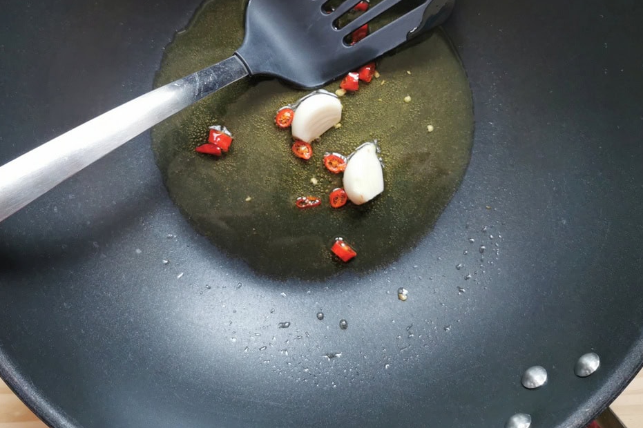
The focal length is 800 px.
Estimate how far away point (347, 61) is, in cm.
37.0
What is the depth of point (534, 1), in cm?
36.1
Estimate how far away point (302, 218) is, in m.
0.372
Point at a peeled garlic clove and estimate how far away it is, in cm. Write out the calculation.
Location: (364, 175)
Edge pixels: (360, 204), (367, 142)
Span in pixels = sqrt((367 - 360)**2 + (204 - 142)**2) = 62 px
Actual span ~ 2.8 cm
Distance from the camera = focal length * actual span / span in pixels = 800 * 2.8 / 62 = 36.1 cm
